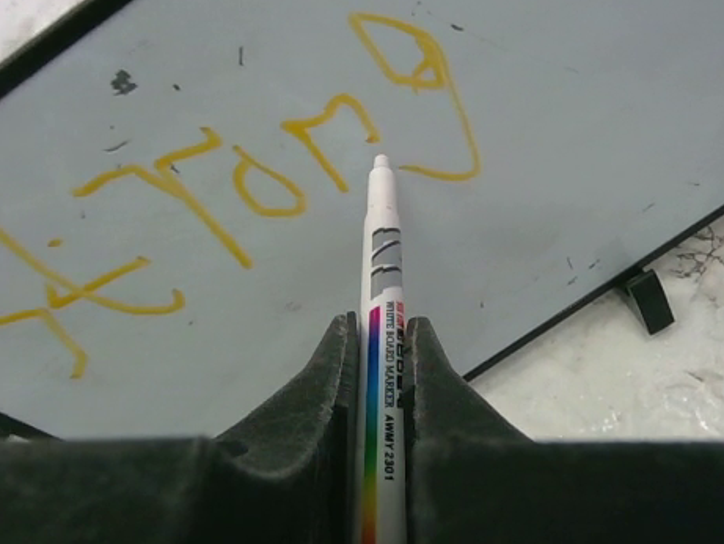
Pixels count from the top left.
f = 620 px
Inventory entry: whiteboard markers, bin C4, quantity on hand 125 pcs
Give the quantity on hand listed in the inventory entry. 125 pcs
Give me the range from the camera to the white marker at 382,296. (Unit: inches) Digits only. 5.6
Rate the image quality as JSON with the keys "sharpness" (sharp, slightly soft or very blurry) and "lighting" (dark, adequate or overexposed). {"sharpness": "slightly soft", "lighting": "adequate"}
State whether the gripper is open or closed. Closed around an object
How far into the scene is the whiteboard at 569,11, counting from the camera, in inches? Digits only. 7.0
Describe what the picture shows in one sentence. A dark two-fingered gripper holds a white whiteboard marker over a tilted grey-white board with yellow handwriting on it.
